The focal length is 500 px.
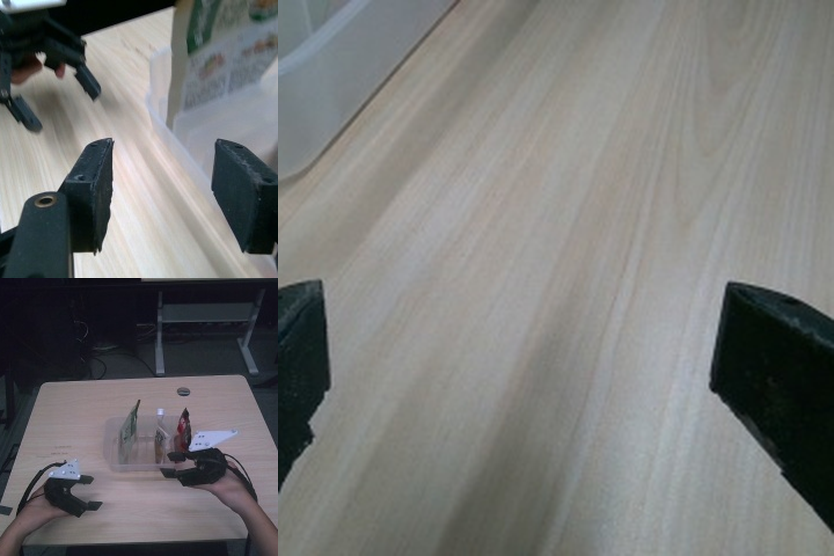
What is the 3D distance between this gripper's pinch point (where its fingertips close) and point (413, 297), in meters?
0.048

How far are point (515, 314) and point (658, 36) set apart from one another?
0.543 ft

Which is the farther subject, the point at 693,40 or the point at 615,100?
the point at 693,40

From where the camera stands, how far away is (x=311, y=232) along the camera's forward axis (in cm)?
14.8

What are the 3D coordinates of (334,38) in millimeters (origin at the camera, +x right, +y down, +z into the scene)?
(-57, -62, 122)

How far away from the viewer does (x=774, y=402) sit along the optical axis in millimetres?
87

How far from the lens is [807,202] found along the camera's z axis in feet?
0.699

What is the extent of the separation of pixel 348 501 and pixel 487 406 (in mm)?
43

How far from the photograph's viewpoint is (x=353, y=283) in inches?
5.67

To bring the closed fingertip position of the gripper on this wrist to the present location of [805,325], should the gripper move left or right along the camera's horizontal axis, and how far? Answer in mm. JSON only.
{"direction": "right", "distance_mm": 45}

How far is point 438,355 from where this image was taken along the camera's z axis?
141 mm

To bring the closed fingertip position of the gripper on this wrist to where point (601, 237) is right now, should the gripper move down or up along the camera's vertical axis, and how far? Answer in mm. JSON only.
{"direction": "up", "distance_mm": 21}

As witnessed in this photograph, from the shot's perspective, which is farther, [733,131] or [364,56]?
[733,131]

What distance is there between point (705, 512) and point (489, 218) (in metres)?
0.107

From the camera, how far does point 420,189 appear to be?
16.7 cm

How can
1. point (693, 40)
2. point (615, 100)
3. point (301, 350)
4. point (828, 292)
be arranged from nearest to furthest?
point (301, 350), point (828, 292), point (615, 100), point (693, 40)

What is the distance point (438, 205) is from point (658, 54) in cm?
13.5

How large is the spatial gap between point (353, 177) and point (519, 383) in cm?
8.8

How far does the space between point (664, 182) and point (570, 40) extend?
0.271 ft

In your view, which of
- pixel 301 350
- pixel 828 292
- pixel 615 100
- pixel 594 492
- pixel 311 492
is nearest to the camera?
pixel 301 350

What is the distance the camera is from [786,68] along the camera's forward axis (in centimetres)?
25.6

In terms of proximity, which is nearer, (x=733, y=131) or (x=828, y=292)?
(x=828, y=292)

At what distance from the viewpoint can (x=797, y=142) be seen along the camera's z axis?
0.230 meters

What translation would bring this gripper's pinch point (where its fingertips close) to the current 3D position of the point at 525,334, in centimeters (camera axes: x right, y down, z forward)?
(-0.1, 1.0, 3.8)

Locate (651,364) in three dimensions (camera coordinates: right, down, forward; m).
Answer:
(0.028, 0.026, 0.159)

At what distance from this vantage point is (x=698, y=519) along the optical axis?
14.0cm

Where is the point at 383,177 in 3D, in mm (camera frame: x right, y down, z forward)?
(-59, -35, 165)
